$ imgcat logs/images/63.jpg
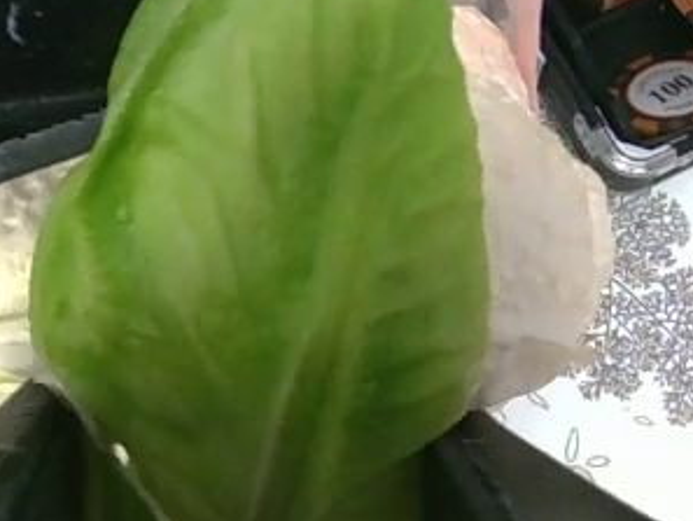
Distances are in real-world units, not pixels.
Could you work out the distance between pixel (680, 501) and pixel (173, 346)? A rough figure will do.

27 cm

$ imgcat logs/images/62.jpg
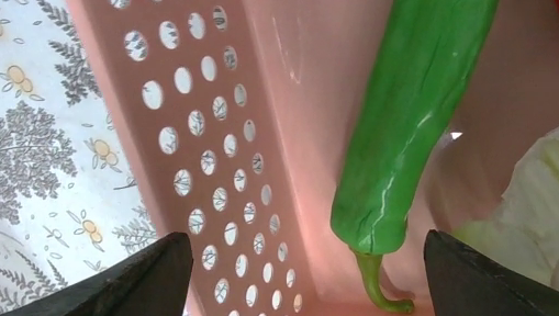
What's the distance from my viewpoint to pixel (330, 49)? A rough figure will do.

19 cm

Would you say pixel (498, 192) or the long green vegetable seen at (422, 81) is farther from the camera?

pixel (498, 192)

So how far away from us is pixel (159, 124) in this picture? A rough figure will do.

15 cm

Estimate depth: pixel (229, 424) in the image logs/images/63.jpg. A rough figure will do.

10 cm

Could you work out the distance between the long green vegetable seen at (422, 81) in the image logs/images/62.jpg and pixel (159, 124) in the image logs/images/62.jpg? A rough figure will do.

8 cm

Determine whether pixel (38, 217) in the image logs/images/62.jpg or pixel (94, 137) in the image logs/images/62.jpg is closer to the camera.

pixel (94, 137) in the image logs/images/62.jpg

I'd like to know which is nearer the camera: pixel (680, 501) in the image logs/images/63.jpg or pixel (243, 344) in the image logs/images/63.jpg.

pixel (243, 344) in the image logs/images/63.jpg

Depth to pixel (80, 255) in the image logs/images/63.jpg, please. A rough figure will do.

9 cm

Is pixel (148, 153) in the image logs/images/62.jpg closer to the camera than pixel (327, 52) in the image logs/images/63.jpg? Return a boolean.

false

